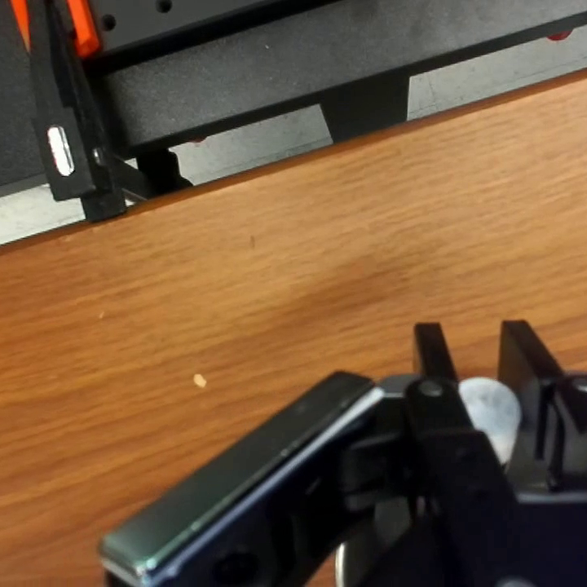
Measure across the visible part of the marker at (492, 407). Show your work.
True size ≈ 2.0 cm
Edge pixels: (477, 376), (514, 449)
Size in the image = √((514 − 477)² + (449 − 376)²) = 82 px
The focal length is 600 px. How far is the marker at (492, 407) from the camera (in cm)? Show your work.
Distance from the camera = focal length × true size ÷ size in the image = 600 × 2.0 ÷ 82 = 14.6 cm
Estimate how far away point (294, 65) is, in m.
0.249
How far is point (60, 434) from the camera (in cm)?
23.2
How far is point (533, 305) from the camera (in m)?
0.230
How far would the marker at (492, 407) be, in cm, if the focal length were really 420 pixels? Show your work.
Distance from the camera = focal length × true size ÷ size in the image = 420 × 2.0 ÷ 82 = 10.2 cm
